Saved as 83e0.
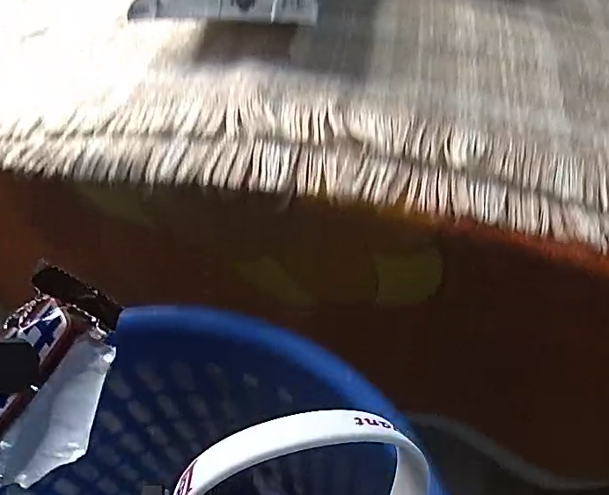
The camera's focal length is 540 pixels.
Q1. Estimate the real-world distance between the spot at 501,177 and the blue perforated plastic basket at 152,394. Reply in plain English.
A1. Straight-line distance, the spot at 501,177 to the blue perforated plastic basket at 152,394: 0.192m.

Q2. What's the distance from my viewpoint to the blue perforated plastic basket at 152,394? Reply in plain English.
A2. The camera depth at the blue perforated plastic basket at 152,394 is 0.257m.

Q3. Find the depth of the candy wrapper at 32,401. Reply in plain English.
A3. In this image, the depth of the candy wrapper at 32,401 is roughly 0.152m.

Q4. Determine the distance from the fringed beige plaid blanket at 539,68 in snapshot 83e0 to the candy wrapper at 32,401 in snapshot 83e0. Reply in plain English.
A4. From the fringed beige plaid blanket at 539,68 in snapshot 83e0 to the candy wrapper at 32,401 in snapshot 83e0 it is 0.251m.

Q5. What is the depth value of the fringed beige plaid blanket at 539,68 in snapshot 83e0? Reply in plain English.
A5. The fringed beige plaid blanket at 539,68 in snapshot 83e0 lies at roughly 0.227m from the camera.

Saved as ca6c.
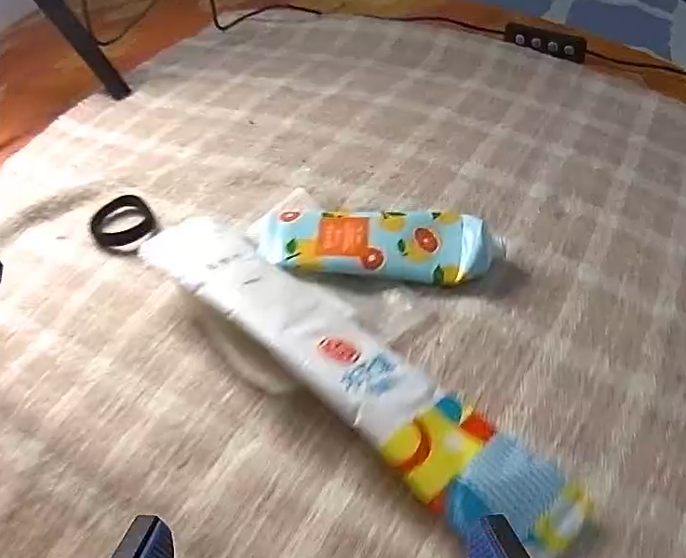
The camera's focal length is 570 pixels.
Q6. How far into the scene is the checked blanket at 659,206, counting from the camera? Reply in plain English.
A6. From the viewpoint of this photo, the checked blanket at 659,206 is 0.280m away.

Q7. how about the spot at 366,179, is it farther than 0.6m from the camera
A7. Nope

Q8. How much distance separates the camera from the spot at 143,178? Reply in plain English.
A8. Along the camera's viewing axis, the spot at 143,178 is 0.317m out.

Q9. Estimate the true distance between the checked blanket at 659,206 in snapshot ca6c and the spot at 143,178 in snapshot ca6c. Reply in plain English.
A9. The direct distance between the checked blanket at 659,206 in snapshot ca6c and the spot at 143,178 in snapshot ca6c works out to 0.290m.

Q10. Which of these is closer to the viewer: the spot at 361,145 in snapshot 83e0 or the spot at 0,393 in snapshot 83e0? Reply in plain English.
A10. Looking at the spot at 361,145 in snapshot 83e0 and the spot at 0,393 in snapshot 83e0, what sits nearer the lens is the spot at 0,393 in snapshot 83e0.

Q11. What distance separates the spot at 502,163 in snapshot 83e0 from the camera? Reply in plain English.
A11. Along the camera's viewing axis, the spot at 502,163 in snapshot 83e0 is 0.191m out.

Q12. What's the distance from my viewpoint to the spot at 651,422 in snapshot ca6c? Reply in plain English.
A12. As far as I can tell, the spot at 651,422 in snapshot ca6c is 0.192m from the camera.

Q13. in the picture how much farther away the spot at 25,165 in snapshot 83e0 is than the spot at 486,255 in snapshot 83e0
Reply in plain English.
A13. The depth of the spot at 25,165 in snapshot 83e0 exceeds that of the spot at 486,255 in snapshot 83e0 by 0.033m.

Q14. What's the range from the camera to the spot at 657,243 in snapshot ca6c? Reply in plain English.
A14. The distance from the camera to the spot at 657,243 in snapshot ca6c is 0.260m.

